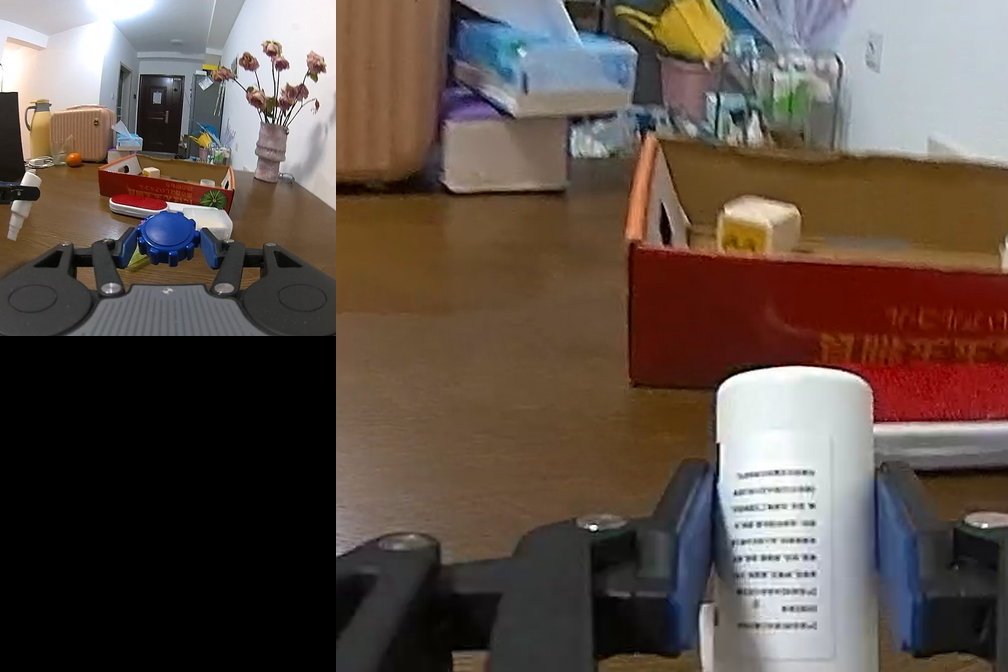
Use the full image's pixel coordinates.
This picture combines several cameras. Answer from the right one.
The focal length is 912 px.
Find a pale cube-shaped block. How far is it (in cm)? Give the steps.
Pixel: (758, 224)
Edges: (717, 225), (801, 225)
Apparent size = 801 − 717 = 84 px
Real size ≈ 5.6 cm
Depth = focal length × real size ÷ apparent size = 912 × 5.6 ÷ 84 = 60.8 cm
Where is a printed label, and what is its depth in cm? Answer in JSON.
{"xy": [791, 520], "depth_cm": 13.0}
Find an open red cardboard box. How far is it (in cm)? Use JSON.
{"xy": [924, 312], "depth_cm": 42.1}
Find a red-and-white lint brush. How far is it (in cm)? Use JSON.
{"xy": [959, 415], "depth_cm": 36.9}
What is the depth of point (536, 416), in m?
0.39
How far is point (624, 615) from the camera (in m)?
0.10
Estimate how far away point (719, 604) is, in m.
0.13
